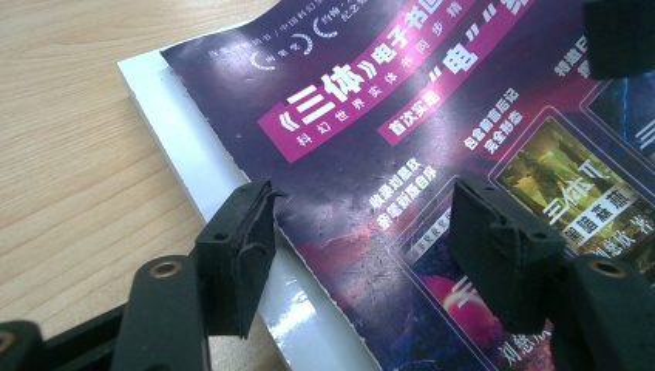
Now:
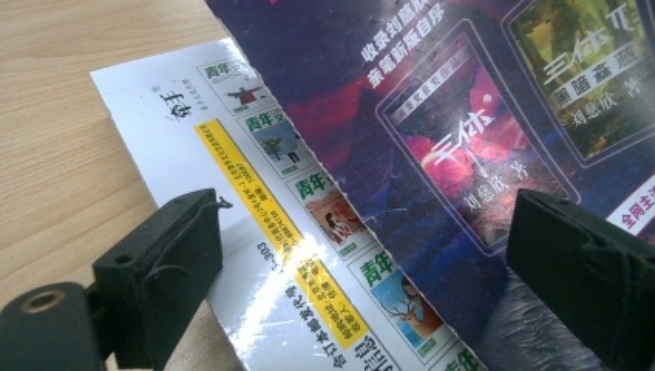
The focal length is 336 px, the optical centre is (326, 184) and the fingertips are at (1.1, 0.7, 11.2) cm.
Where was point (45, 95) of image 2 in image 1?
[72, 77]
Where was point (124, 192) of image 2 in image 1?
[144, 162]
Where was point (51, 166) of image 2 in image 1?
[80, 139]
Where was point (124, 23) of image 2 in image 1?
[141, 13]
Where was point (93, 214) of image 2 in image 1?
[118, 181]
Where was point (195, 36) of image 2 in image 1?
[208, 22]
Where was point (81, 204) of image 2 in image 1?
[106, 172]
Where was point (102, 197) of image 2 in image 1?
[125, 166]
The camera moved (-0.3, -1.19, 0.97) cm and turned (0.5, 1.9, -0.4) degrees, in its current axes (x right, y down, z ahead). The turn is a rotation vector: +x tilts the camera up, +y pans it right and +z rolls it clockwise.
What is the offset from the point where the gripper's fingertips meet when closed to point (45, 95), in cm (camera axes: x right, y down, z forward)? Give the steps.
Same point in image 1: (72, 77)
Lens distortion: small
Corrected for the turn = (72, 77) rotated by (-0.5, -1.9, 0.4) degrees = (56, 76)
Parallax in y = 76 − 95 = -19 px
Pixels from centre = 76 − 184 = -108 px
Depth = (focal length × move down − pixels from centre × move ahead) / parallax = (336 × (-1.19) − (-108) × 0.97) / (-19) = (-399.84 − (-104.76)) / (-19) = -295.08 / (-19) = 15.5 cm
Right of the camera ≈ -13.1 cm
Down from the camera ≈ -4.2 cm
From the fingertips = (right, down, depth) − fingertips = (-13.1, -4.2, 15.5) − (1.1, 0.7, 11.2) = (-14.2, -4.9, 4.3) cm
Is that point where the fingertips would close? no
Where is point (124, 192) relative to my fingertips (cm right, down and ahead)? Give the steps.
Same point in image 1: (144, 162)
Lens distortion: small
Corrected for the turn = (144, 162) rotated by (-0.5, -1.9, 0.4) degrees = (130, 163)
Parallax in y = 163 − 192 = -29 px
Pixels from centre = 163 − 184 = -21 px
Depth = (focal length × move down − pixels from centre × move ahead) / parallax = (336 × (-1.19) − (-21) × 0.97) / (-29) = (-399.84 − (-20.37)) / (-29) = -379.47 / (-29) = 13.1 cm
Right of the camera = (x − centre x) × depth / focal length = (124 − 326) × 13.1 / 336 = -7.9 cm
Down from the camera = (y − centre y) × depth / focal length = (192 − 184) × 13.1 / 336 = 0.3 cm
From the fingertips = (right, down, depth) − fingertips = (-7.9, 0.3, 13.1) − (1.1, 0.7, 11.2) = (-9.0, -0.4, 1.9) cm
Is that point where the fingertips would close? no
